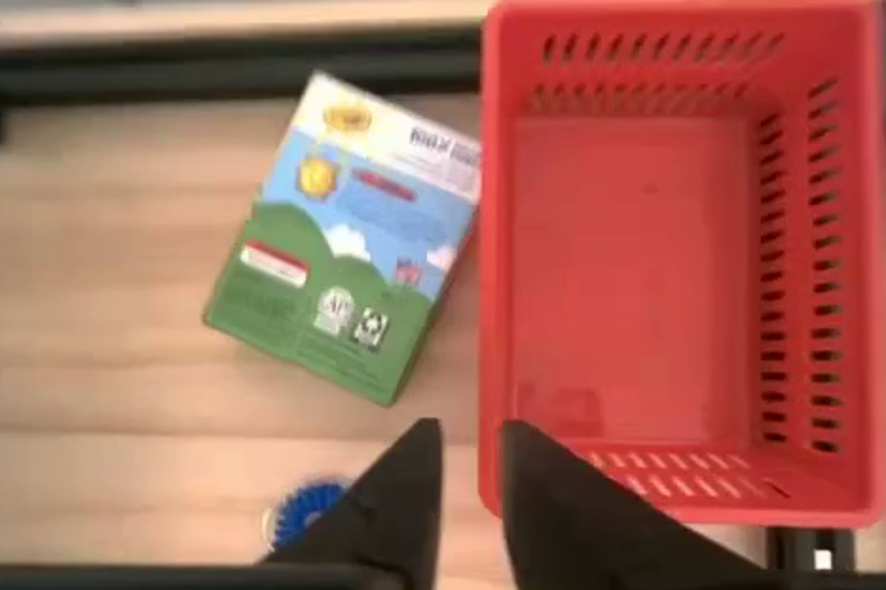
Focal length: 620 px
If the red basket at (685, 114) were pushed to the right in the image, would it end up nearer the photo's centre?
No.
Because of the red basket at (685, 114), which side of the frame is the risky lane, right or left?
Right.
